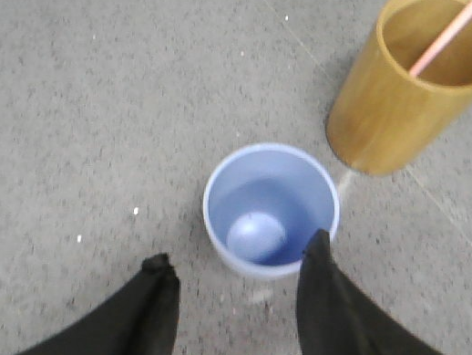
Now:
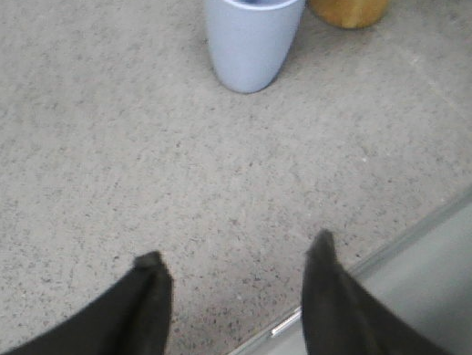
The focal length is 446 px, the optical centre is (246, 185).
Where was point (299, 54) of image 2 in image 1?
hidden
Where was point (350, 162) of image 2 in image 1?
out of view
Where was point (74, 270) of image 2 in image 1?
out of view
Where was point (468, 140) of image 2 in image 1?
out of view
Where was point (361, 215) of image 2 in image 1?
out of view
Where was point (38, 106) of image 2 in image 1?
[23, 312]
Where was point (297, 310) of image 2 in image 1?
out of view
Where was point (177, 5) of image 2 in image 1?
[177, 153]
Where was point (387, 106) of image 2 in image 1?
[423, 285]
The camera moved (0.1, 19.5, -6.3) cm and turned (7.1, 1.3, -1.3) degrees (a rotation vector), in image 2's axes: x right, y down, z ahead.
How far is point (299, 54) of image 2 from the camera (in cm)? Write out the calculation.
Same point in image 1: hidden, so can't triangulate
Depth ≈ 42.3 cm
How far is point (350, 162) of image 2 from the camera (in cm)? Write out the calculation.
Same point in image 1: out of view, so can't triangulate
Depth ≈ 37.4 cm
